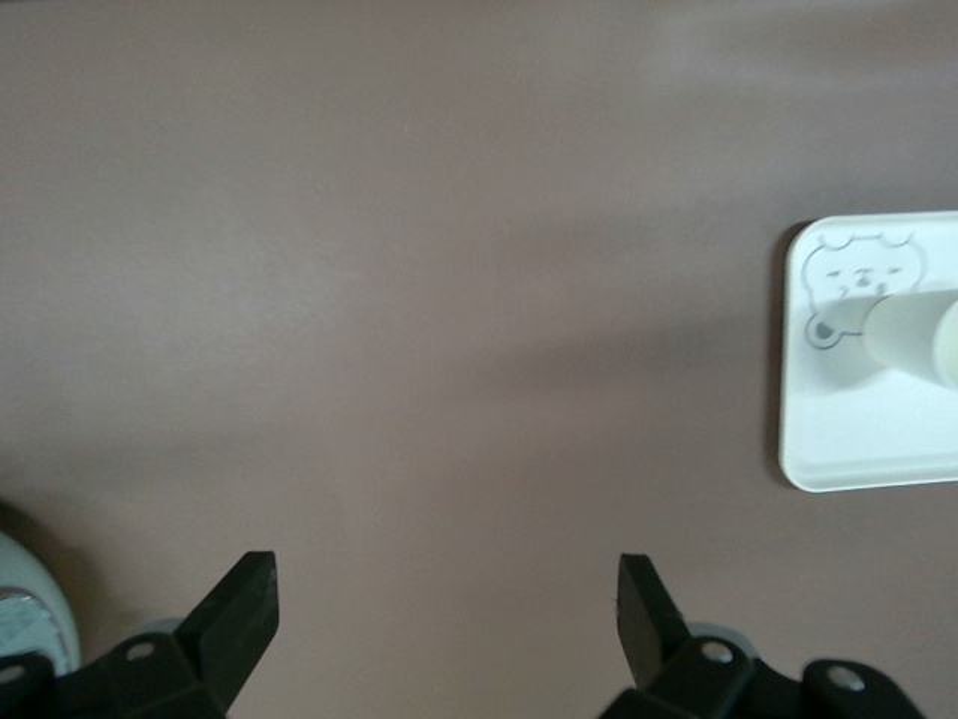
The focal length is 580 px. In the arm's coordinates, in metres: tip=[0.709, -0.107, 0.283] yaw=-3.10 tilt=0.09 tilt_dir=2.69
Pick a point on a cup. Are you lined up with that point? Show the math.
Cup: at (909, 330)
Where the gripper would land: (442, 398)
Gap right in the picture: about 0.335 m
Gap up in the picture: about 0.049 m
Picture right, in the arm's axes = (cos(yaw), sin(yaw)) = (cos(-3.10), sin(-3.10)) = (-0.999, -0.042)
Picture up, in the arm's axes = (-sin(yaw), cos(yaw)) = (0.042, -0.999)
Move = gap right * picture right + gap up * picture up = 0.335 * (-0.999, -0.042) + 0.049 * (0.042, -0.999) = (-0.333, -0.063) m
Goal = tip + move = (0.709, -0.107) + (-0.333, -0.063) = (0.376, -0.170) m
Distance to move = sqrt((-0.333)^2 + (-0.063)^2) = 0.339 m
Lined up (within 0.02 m)? 0.339 >= 0.02, so no
